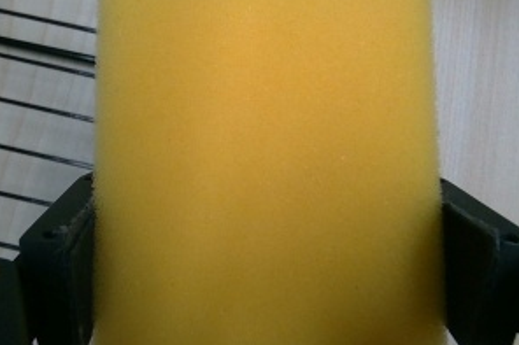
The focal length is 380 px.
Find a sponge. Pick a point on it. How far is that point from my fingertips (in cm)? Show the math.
Where the fingertips would meet: at (256, 191), depth ≈ 11.4 cm
Sponge: at (269, 251), depth ≈ 7.0 cm
Forward = object depth - fingertip depth = 7.0 - 11.4 = -4.4 cm
Right of the fingertips ≈ -0.1 cm
Down from the fingertips ≈ 0.8 cm
Distance = √(forward² + right² + down²) = √((-4.4)² + (-0.1)² + 0.8²) = 4.5 cm
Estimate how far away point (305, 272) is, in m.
0.071
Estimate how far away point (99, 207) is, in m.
0.076
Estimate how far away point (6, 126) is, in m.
0.176
